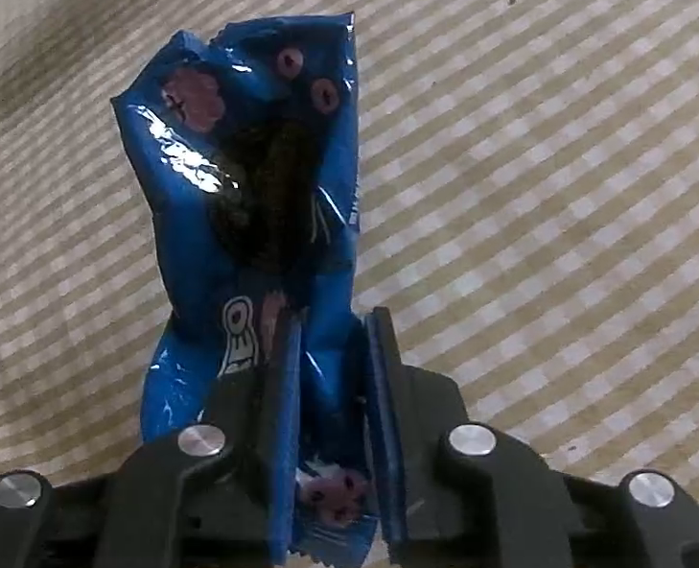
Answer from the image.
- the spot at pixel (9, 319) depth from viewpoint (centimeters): 20.5
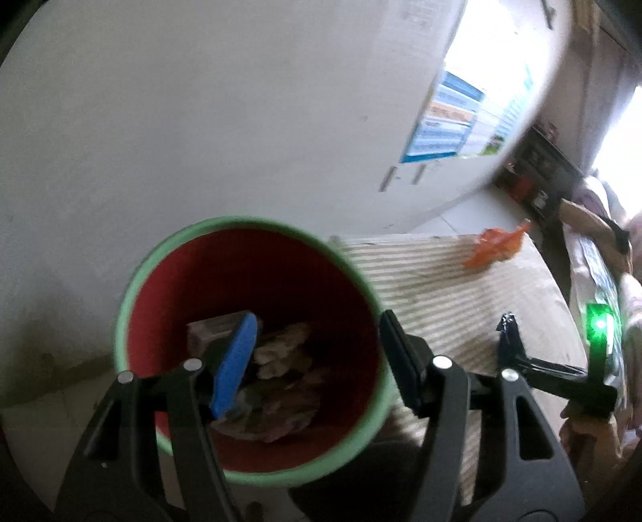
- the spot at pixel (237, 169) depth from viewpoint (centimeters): 33.8
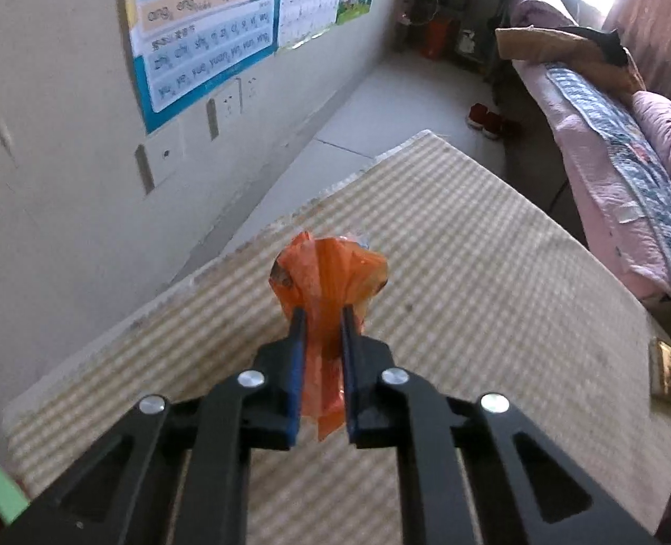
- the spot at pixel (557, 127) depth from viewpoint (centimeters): 61.9
